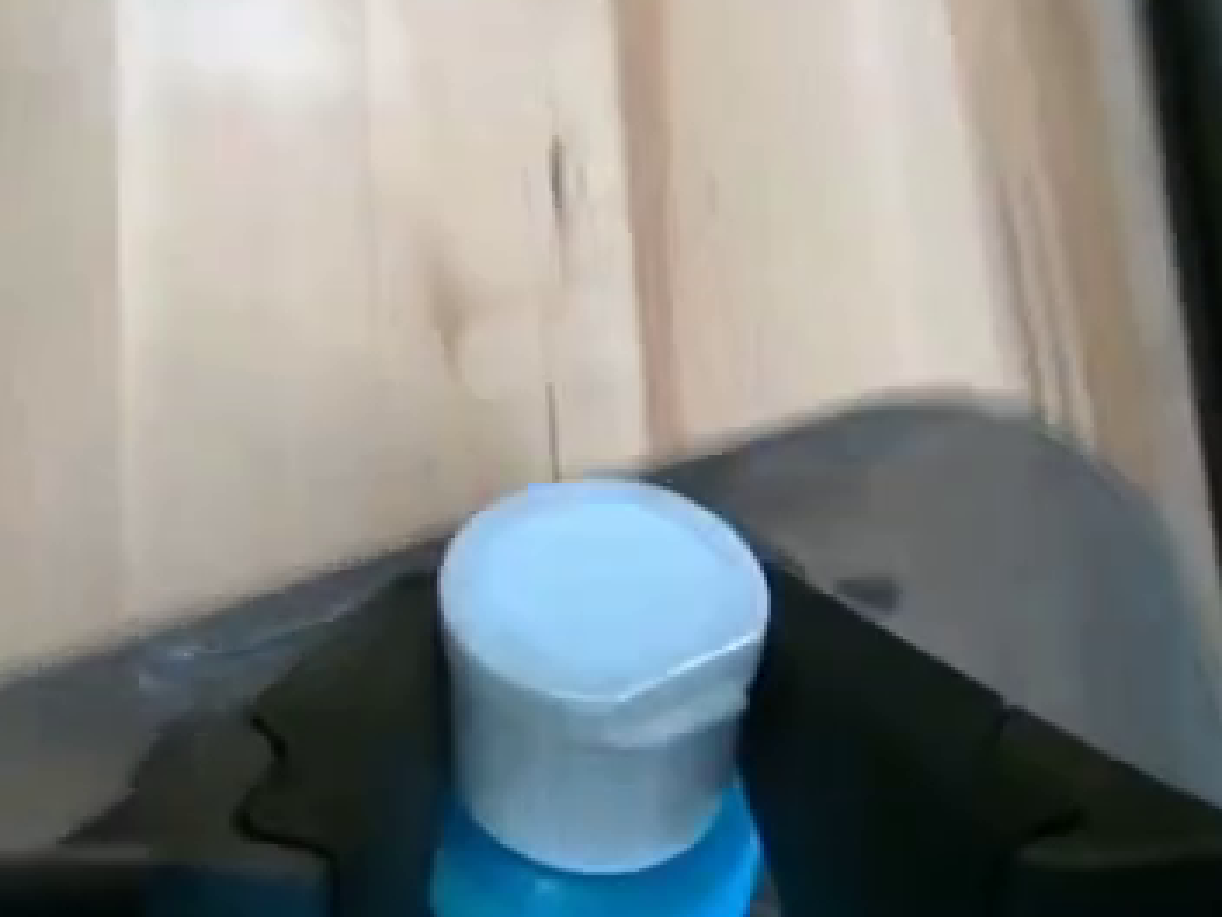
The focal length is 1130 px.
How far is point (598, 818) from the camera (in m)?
0.09
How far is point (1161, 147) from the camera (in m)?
0.20
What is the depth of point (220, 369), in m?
0.19
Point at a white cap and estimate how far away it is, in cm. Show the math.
Position in the image: (598, 571)
Edge pixels: (596, 480), (625, 868)
Apparent size = sqrt((625 - 596)**2 + (868 - 480)**2) = 389 px
Real size ~ 3.3 cm
Depth = focal length * real size / apparent size = 1130 * 3.3 / 389 = 9.6 cm
